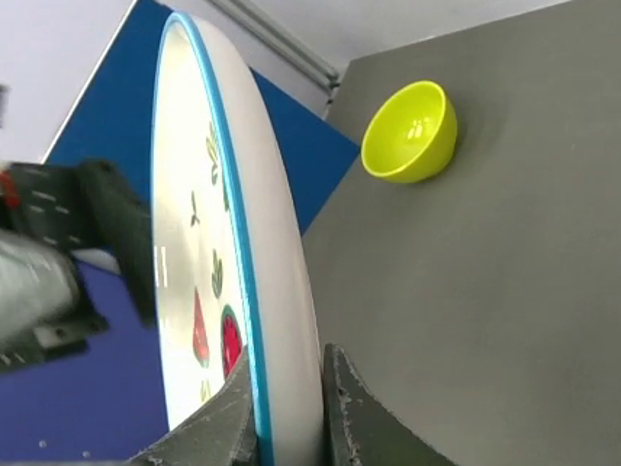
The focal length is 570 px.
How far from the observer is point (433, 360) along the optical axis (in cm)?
51.3

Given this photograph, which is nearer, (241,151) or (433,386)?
(241,151)

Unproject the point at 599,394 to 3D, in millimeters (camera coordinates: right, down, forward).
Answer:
(205, 114, 389)

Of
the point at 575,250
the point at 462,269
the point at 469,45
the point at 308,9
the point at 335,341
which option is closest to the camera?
the point at 575,250

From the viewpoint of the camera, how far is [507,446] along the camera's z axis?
16.64 inches

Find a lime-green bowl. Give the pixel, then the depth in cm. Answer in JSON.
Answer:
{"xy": [411, 131], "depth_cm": 64.1}

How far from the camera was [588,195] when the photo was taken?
0.468 meters

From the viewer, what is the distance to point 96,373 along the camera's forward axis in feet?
2.333

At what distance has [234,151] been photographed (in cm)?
10.5

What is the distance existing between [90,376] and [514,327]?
20.47 inches

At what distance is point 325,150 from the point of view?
73.3 cm

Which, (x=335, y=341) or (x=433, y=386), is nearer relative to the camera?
(x=433, y=386)

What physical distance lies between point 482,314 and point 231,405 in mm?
431

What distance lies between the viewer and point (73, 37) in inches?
28.98

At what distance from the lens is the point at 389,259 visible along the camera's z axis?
617mm

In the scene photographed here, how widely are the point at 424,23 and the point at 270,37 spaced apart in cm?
24.5

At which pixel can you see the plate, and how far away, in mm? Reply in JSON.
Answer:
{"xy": [283, 292], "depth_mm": 95}

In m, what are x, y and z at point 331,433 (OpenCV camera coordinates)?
(0.003, 0.031, 0.087)

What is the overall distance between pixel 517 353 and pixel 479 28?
15.69 inches
